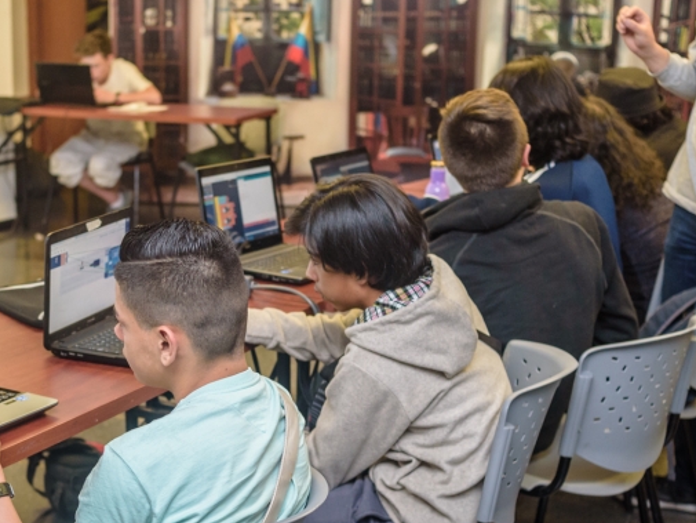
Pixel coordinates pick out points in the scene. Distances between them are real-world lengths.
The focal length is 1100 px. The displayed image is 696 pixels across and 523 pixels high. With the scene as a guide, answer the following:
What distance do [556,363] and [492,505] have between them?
0.35m

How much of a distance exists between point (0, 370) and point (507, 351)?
1.06m

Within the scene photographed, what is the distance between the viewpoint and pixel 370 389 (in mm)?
1930

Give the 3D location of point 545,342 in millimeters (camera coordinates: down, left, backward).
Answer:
(180, -435, -2494)

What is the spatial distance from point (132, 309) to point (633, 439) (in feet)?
4.32

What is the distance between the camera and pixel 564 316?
8.16 ft

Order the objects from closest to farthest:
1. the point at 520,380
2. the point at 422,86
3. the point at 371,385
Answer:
the point at 371,385 < the point at 520,380 < the point at 422,86

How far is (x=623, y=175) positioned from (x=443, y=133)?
1.03 metres

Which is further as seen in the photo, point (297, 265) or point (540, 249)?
point (297, 265)

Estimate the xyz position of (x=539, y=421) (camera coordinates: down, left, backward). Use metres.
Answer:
(0.29, -0.35, -2.07)

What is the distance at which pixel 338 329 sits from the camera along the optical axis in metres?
2.46

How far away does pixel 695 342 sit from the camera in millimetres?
2567

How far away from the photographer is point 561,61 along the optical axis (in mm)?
6041

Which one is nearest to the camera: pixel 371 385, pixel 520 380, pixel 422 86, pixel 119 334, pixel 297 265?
pixel 119 334

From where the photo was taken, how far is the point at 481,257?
246 cm

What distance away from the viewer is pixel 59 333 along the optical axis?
7.82 feet

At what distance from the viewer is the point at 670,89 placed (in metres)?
3.26

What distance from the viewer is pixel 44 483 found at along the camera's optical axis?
3.01 metres

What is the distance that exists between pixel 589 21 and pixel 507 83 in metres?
3.20

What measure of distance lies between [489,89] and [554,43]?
348 centimetres

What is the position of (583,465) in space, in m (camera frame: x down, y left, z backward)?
(0.47, -0.54, -2.62)

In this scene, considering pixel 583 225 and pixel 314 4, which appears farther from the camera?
pixel 314 4

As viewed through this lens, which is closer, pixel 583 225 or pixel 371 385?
pixel 371 385
